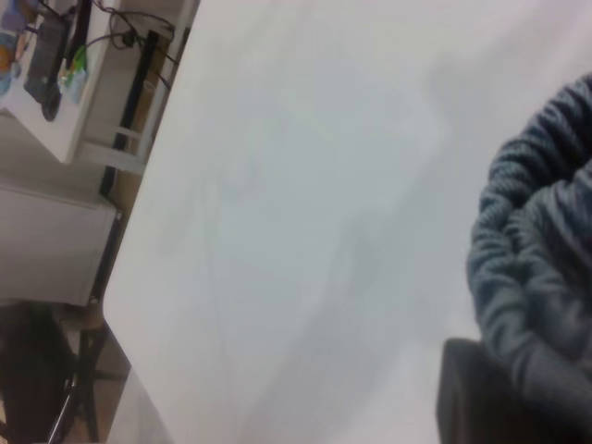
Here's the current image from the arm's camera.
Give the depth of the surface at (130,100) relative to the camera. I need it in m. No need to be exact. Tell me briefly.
The distance between the lens and the surface at (130,100) is 3.51 m.
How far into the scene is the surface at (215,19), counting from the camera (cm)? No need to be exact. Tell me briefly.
The distance between the lens and the surface at (215,19) is 63 cm.
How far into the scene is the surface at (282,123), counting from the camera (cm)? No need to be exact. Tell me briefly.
From the lens, the surface at (282,123) is about 48 cm away.
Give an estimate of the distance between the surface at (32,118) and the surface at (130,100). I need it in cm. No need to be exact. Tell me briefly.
Taking depth into account, the surface at (32,118) and the surface at (130,100) are 167 cm apart.
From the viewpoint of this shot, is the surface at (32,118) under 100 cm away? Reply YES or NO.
NO
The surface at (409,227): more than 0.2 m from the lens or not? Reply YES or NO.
YES
